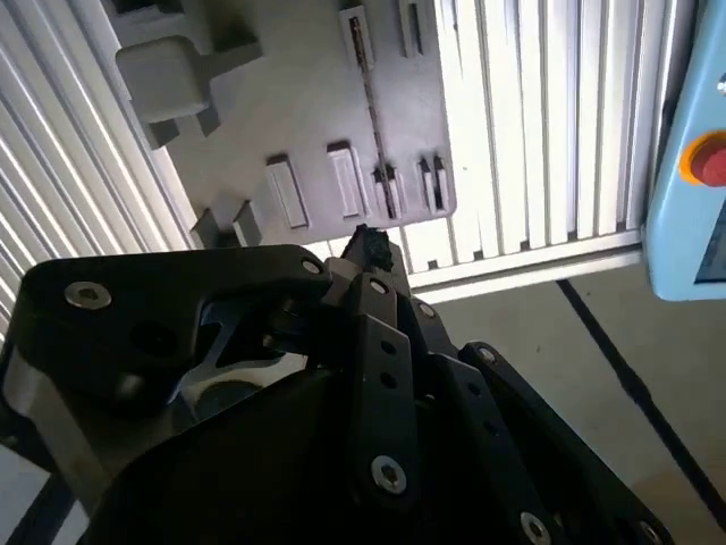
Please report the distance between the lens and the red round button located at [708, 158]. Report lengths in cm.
29.3 cm
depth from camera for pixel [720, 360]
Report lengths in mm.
1453 mm
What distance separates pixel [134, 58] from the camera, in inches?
6.9 in
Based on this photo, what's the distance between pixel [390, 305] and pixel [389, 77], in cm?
23.9 cm
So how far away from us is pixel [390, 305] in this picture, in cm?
11.3 cm
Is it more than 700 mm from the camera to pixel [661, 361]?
yes
